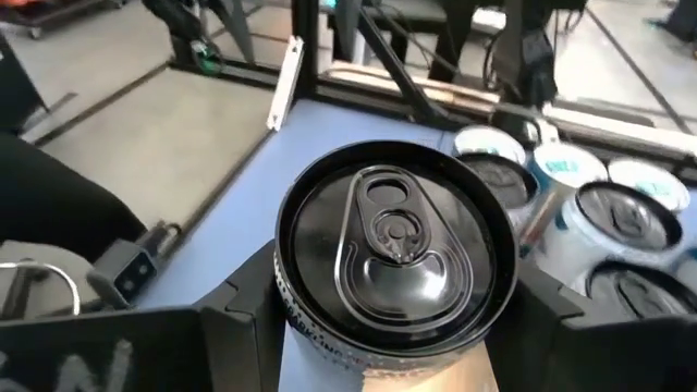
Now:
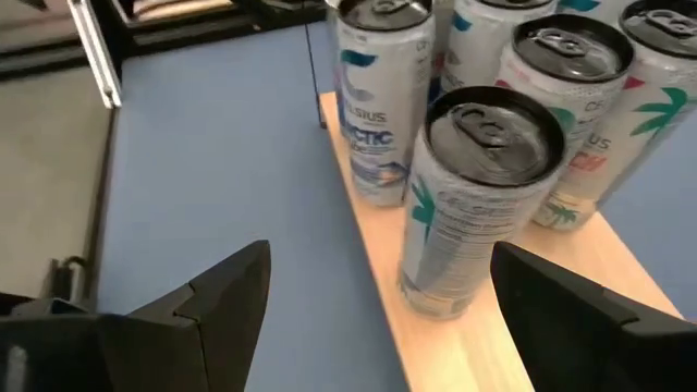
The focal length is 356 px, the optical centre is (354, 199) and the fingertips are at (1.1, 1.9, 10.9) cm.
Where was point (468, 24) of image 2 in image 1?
[566, 227]
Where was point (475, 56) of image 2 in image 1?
[561, 259]
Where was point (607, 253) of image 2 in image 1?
out of view
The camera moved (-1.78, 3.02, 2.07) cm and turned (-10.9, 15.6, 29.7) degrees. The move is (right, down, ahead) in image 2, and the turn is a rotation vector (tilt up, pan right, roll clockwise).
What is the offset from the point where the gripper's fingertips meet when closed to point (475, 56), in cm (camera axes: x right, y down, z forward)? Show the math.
Match in image 1: (561, 259)
Lens distortion: small
Without the rotation = (561, 259) rotated by (10.9, -15.6, -29.7) degrees = (437, 114)
Disparity in y = 114 − 56 = 58 px
Pixels from centre = 114 − 199 = -85 px
Depth = (focal length × move down − pixels from centre × move ahead) ÷ disparity = (356 × 3.02 − (-85) × 2.07) ÷ 58 = (1075.12 − (-175.95)) ÷ 58 = 1251.07 ÷ 58 = 21.6 cm
Right of the camera = (x − centre x) × depth ÷ focal length = (475 − 354) × 21.6 ÷ 356 = 7.3 cm
Down from the camera = (y − centre y) × depth ÷ focal length = (56 − 199) × 21.6 ÷ 356 = -8.7 cm
Offset = (right, down, depth) − fingertips = (7.3, -8.7, 21.6) − (1.1, 1.9, 10.9) = (6.2, -10.6, 10.7) cm
Between the fingers? no
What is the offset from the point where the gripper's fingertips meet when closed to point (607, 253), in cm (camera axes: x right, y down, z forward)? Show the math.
Match in image 1: out of view, so can't triangulate
Depth ≈ 26.7 cm
Right of the camera ≈ 19.3 cm
Down from the camera ≈ 4.1 cm
Offset = (right, down, depth) − fingertips = (19.3, 4.1, 26.7) − (1.1, 1.9, 10.9) = (18.2, 2.2, 15.8) cm
Between the fingers? no
